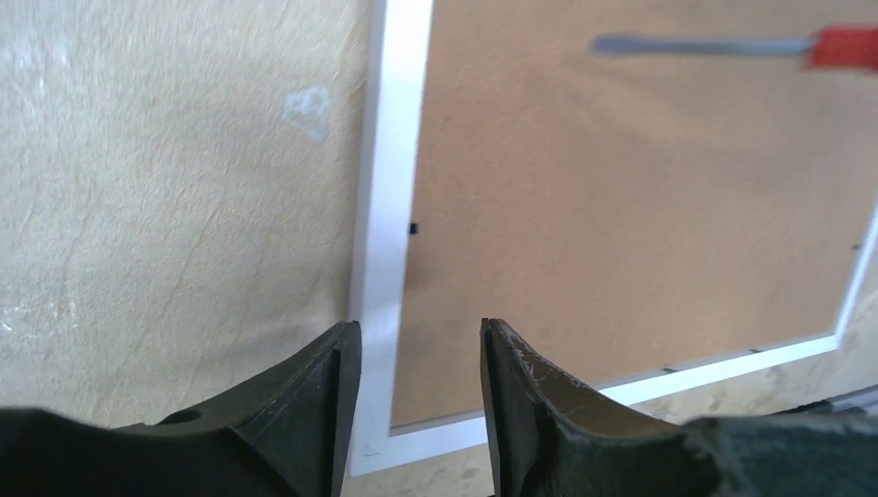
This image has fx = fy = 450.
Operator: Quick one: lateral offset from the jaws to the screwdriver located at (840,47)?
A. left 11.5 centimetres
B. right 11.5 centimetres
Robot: B
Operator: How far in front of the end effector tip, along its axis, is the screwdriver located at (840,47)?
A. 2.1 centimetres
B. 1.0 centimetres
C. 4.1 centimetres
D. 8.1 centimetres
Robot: C
